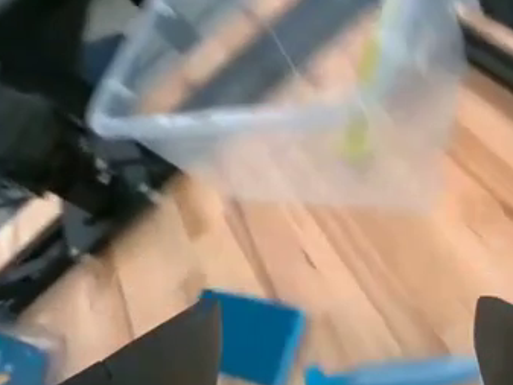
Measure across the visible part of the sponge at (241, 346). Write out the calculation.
True size ≈ 6.3 cm
Edges: (233, 377), (256, 298)
Apparent size = √((256 - 233)² + (377 - 298)²) = 82 px
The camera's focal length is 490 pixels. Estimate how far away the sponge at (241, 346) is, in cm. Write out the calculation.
Depth = focal length · true size / apparent size = 490 · 6.3 / 82 = 37.6 cm
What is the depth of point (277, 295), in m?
0.40
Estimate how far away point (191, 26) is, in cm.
44.1
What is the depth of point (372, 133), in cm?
27.5
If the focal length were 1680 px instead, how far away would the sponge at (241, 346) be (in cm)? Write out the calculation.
Depth = focal length · true size / apparent size = 1680 · 6.3 / 82 = 129.1 cm
